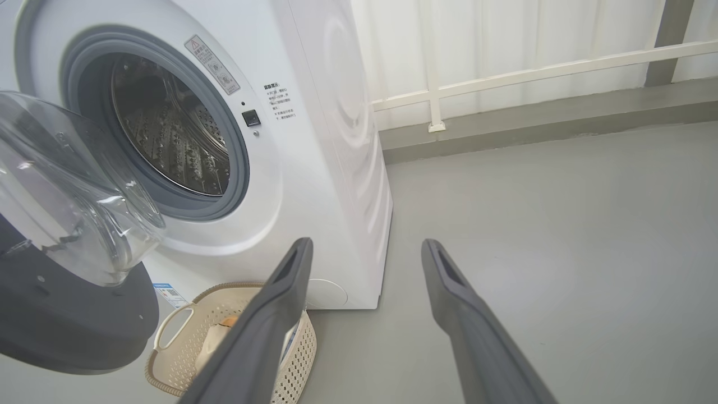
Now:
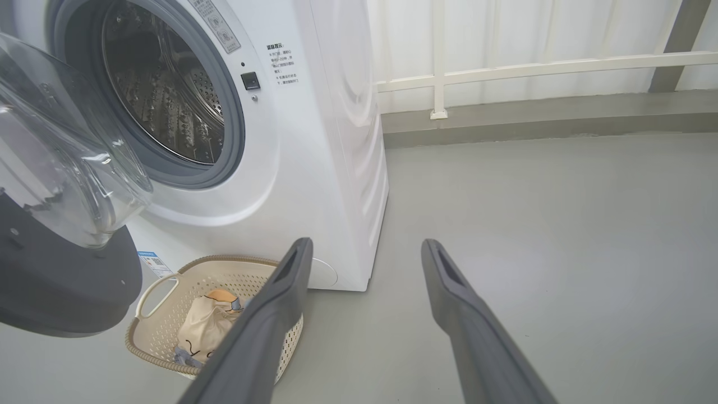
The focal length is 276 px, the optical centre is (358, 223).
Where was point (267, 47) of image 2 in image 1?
[264, 87]
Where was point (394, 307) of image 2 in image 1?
[406, 323]
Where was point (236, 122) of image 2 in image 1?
[240, 155]
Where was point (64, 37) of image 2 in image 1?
[76, 90]
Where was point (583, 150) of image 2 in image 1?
[583, 150]
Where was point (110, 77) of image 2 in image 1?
[121, 122]
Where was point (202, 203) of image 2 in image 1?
[213, 234]
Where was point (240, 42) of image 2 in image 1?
[239, 84]
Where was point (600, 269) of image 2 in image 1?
[612, 269]
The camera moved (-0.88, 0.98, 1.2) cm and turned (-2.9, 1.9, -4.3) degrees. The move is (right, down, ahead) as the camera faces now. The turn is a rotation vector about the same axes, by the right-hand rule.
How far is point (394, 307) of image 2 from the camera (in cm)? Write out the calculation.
Same point in image 1: (406, 323)
Lens distortion: small
With the camera's turn undone = (406, 323) rotated by (2.9, -1.9, 4.3) degrees = (389, 310)
Disparity in x = 389 - 394 = -5 px, too small to triangulate
Depth by eye ≈ 59.6 cm
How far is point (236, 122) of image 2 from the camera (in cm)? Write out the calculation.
Same point in image 1: (240, 155)
Lens distortion: small
With the camera's turn undone = (240, 155) rotated by (2.9, -1.9, 4.3) degrees = (233, 130)
Disparity in y = 130 - 122 = 8 px, too small to triangulate
Depth by eye ≈ 42.1 cm
